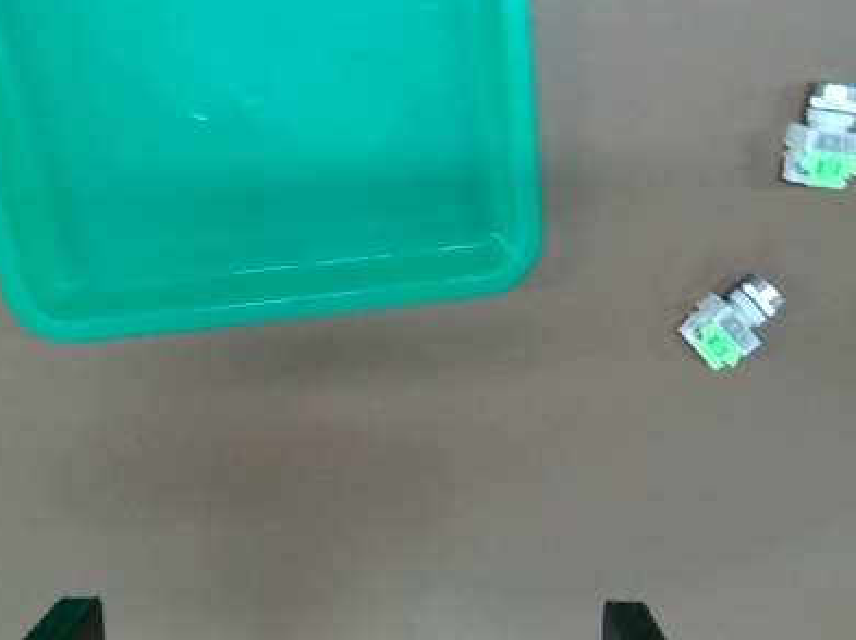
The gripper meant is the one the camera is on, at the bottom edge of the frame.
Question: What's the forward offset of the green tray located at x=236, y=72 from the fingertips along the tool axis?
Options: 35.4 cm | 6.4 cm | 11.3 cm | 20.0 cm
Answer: 35.4 cm

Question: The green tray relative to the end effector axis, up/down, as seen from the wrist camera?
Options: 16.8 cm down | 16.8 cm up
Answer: 16.8 cm up

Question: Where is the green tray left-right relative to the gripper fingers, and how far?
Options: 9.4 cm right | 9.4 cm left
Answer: 9.4 cm left

